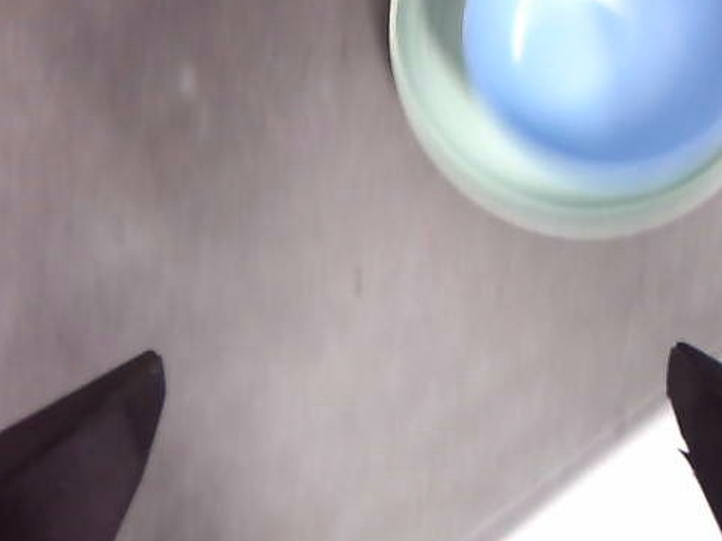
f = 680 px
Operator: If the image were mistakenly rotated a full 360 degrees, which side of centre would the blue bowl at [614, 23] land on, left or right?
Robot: right
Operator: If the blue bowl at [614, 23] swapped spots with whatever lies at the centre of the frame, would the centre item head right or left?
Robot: right
